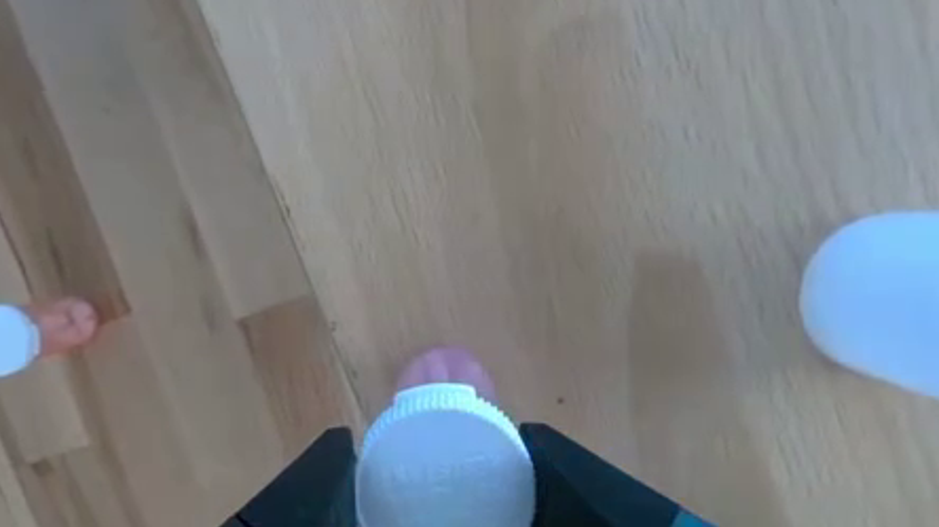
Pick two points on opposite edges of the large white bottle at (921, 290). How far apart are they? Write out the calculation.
Physical size: about 3.4 cm
Opposite edges: (921, 212), (921, 392)
Apparent size = 392 - 212 = 180 px
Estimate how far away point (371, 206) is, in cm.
15.0
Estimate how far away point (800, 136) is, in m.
0.15
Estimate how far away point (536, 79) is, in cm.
14.5
